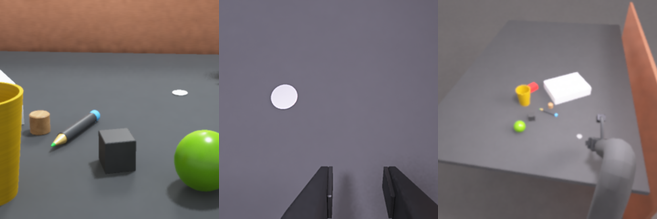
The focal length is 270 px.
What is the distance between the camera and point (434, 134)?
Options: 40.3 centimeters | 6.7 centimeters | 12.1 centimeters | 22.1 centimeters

22.1 centimeters

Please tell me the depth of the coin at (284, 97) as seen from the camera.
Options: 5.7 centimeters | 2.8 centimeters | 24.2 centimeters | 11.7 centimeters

24.2 centimeters

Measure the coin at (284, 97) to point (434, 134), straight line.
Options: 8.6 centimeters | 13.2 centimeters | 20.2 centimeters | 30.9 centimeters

13.2 centimeters

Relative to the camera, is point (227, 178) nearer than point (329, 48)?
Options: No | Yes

Yes

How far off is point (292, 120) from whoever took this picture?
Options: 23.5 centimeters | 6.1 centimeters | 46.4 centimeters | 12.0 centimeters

23.5 centimeters

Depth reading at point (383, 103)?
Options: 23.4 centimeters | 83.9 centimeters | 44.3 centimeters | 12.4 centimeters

23.4 centimeters

